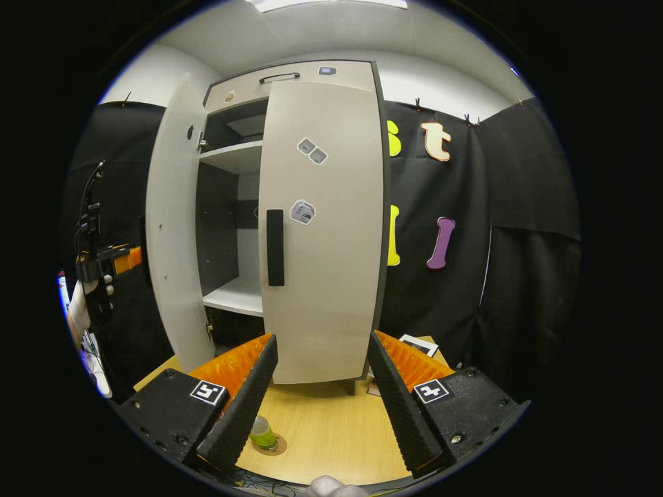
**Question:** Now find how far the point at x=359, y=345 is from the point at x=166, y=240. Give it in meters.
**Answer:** 0.565 meters

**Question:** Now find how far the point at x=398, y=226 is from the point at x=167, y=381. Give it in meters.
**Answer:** 0.998 meters

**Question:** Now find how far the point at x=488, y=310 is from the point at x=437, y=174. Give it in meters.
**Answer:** 0.900 meters

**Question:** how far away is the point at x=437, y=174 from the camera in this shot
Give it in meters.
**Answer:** 0.906 meters

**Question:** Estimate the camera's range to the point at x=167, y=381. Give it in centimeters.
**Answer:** 4.9 centimeters

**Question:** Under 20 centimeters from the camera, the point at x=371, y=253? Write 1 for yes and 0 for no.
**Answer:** 0

